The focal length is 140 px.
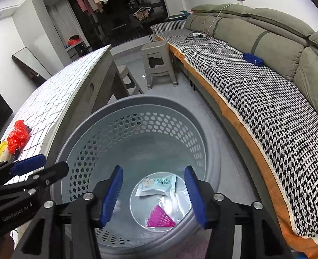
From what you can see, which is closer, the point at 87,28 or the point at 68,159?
the point at 68,159

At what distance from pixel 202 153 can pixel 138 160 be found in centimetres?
22.1

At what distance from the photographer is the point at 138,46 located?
10.464 feet

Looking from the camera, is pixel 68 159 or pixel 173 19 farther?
pixel 173 19

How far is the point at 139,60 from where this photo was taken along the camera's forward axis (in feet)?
8.157

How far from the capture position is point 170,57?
1412mm

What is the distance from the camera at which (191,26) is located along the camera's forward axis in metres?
1.844

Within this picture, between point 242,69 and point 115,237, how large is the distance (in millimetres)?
1006

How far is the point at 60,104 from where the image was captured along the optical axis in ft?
0.997

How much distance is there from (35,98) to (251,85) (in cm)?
119.1

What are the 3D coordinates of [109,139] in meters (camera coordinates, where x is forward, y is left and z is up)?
(0.299, 0.111, -0.021)

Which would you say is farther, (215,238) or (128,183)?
(128,183)

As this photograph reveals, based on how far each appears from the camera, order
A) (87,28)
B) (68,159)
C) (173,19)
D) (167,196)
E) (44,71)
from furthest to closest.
(87,28)
(173,19)
(44,71)
(167,196)
(68,159)

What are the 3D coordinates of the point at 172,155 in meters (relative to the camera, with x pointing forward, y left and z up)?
(0.330, -0.032, -0.063)

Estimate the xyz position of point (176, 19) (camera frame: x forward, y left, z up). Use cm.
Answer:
(209.7, -35.2, 214.3)

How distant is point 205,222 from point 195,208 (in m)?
0.022

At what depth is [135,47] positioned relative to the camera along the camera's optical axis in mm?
3221

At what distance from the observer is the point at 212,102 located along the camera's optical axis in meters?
0.912

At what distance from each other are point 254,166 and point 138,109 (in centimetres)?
61.5

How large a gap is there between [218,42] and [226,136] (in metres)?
1.024

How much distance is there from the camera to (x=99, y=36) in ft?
9.160

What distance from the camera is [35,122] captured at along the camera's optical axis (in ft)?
0.986

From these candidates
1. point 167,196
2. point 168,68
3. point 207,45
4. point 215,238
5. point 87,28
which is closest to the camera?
point 215,238
